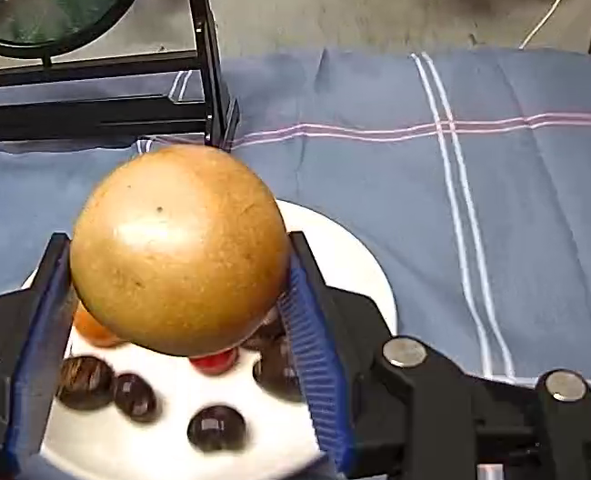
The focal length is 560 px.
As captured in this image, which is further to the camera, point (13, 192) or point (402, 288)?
point (13, 192)

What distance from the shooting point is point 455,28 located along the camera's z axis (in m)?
1.091

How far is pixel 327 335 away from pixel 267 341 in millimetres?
259

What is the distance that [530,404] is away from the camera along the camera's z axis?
0.079 m

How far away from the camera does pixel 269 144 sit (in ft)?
1.773

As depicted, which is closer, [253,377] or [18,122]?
[253,377]

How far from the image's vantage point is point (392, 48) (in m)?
1.141

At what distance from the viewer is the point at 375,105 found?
1.869ft

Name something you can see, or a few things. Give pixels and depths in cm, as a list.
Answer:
- tan round fruit (181, 249): 10.5 cm

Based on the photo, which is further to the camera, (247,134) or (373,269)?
(247,134)

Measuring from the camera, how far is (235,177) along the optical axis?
0.116 meters

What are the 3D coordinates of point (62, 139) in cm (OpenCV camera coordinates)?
(-26.8, -11.1, 59.7)

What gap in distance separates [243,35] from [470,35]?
0.499 metres

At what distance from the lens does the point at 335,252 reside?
1.311 ft

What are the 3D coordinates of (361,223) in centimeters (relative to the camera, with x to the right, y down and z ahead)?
(5.2, -1.2, 43.9)

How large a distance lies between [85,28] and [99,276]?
46.0 centimetres

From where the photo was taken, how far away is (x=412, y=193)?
45.8 centimetres

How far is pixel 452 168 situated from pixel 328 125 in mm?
142
